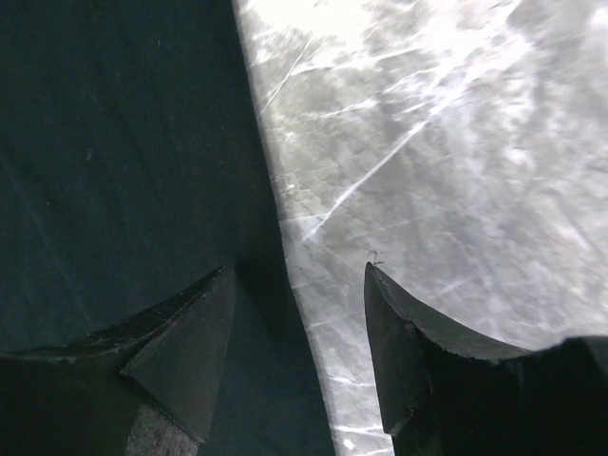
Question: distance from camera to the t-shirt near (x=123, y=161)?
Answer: The camera is 0.145 meters from the t-shirt near (x=123, y=161).

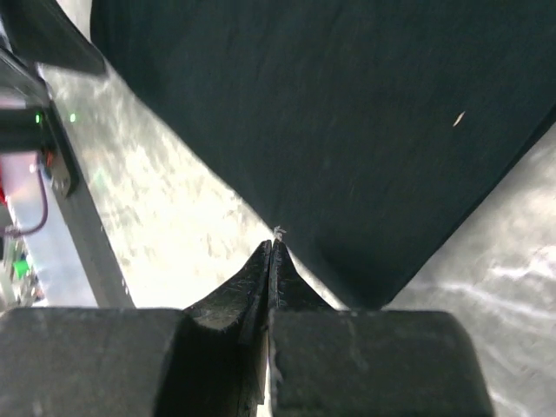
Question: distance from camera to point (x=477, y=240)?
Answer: The camera is 0.138 meters from point (x=477, y=240).

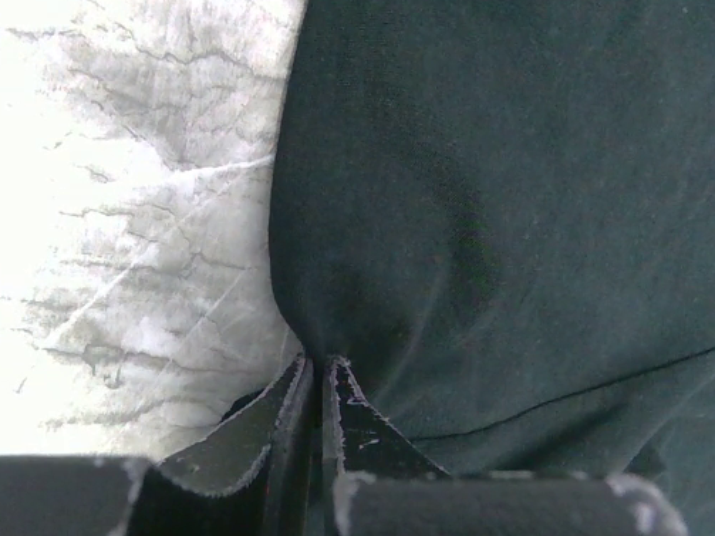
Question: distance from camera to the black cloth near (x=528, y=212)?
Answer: The camera is 0.162 meters from the black cloth near (x=528, y=212).

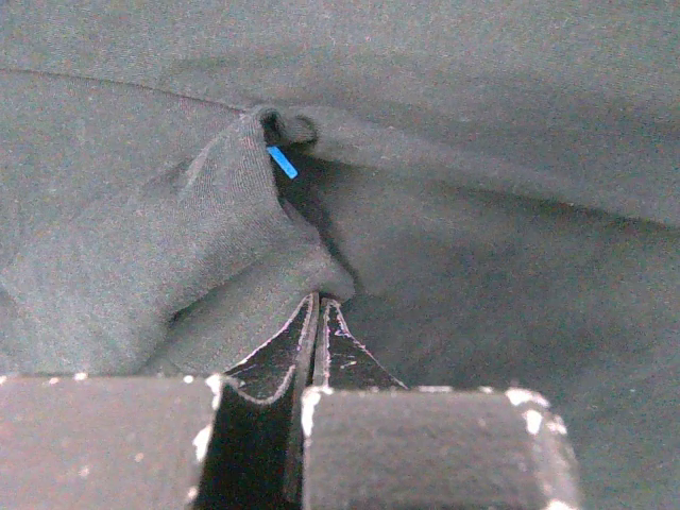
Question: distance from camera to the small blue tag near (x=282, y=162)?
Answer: The camera is 0.140 meters from the small blue tag near (x=282, y=162).

